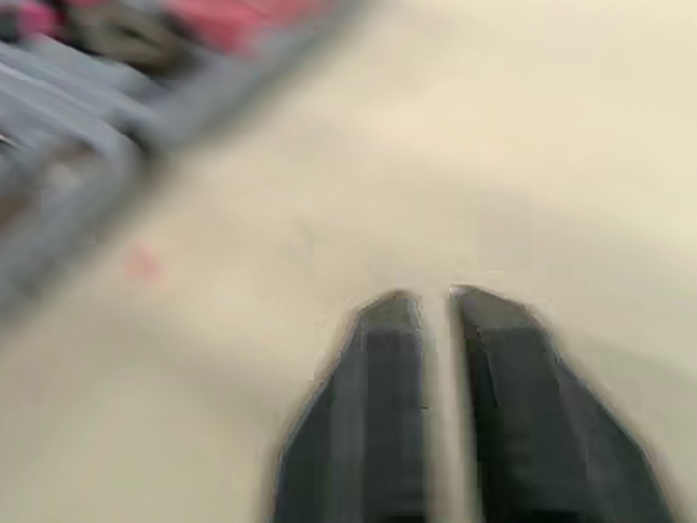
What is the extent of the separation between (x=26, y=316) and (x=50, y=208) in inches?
1.22

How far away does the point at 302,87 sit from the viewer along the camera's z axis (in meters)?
0.238

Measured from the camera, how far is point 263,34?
0.243 metres

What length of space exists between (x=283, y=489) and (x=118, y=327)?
0.129 meters

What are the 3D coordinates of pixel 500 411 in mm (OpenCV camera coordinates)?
(15, 15, 66)

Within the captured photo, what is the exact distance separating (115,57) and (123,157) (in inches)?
2.30

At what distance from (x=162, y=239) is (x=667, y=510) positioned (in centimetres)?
16.5

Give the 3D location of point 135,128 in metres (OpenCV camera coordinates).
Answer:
(-0.068, -0.042, 0.214)

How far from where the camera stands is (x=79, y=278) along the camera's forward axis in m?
0.193

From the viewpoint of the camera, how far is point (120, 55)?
240 mm

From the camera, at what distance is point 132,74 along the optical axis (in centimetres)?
23.3

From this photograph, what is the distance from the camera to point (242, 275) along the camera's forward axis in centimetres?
18.8

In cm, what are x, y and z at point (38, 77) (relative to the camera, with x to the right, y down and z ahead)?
(-10.8, -6.4, 23.6)

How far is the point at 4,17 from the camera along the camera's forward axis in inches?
10.25

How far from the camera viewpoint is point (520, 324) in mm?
77

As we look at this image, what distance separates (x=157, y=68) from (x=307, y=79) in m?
0.052

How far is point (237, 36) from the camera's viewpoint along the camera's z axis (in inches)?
9.55
